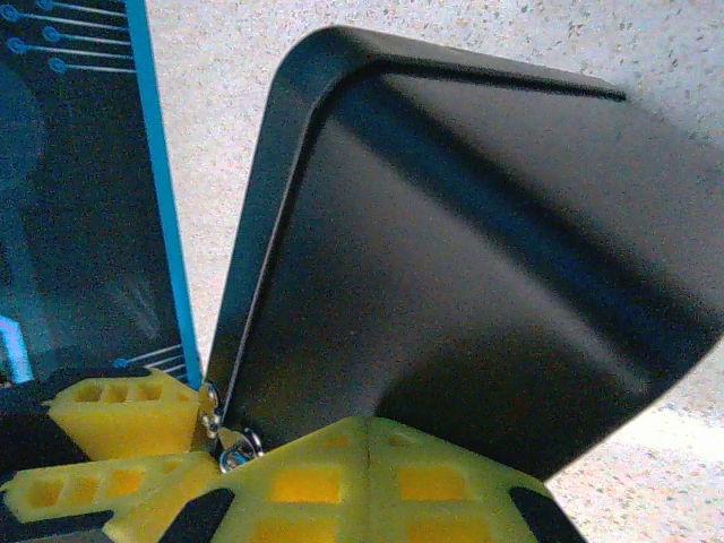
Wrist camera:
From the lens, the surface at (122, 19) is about 62.4cm away.
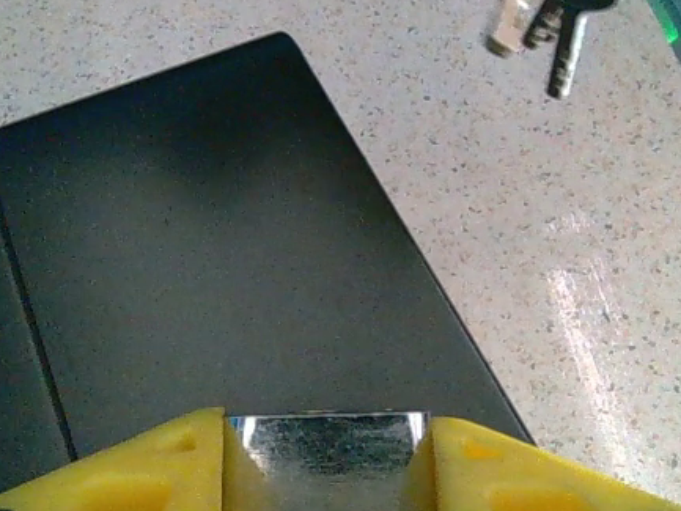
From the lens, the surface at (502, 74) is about 35.1cm away.
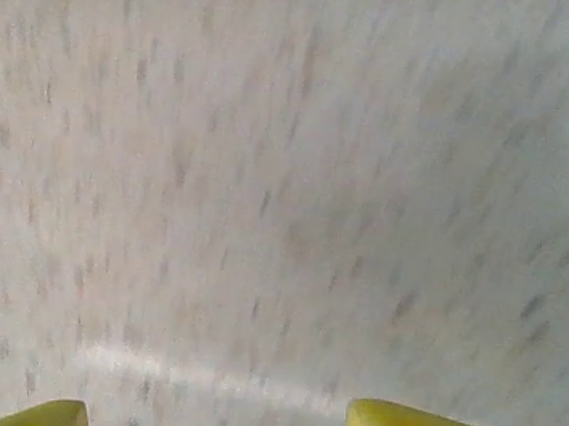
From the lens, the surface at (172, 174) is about 15.1cm away.
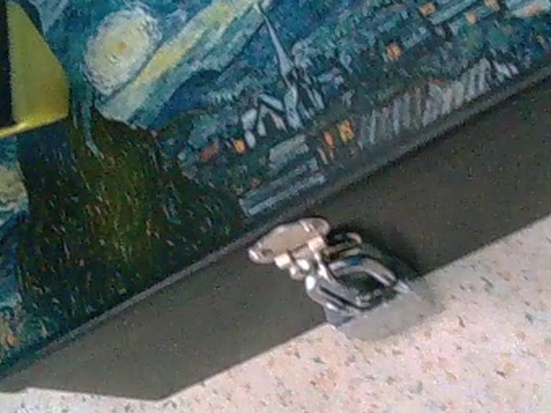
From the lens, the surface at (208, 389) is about 25.7cm away.
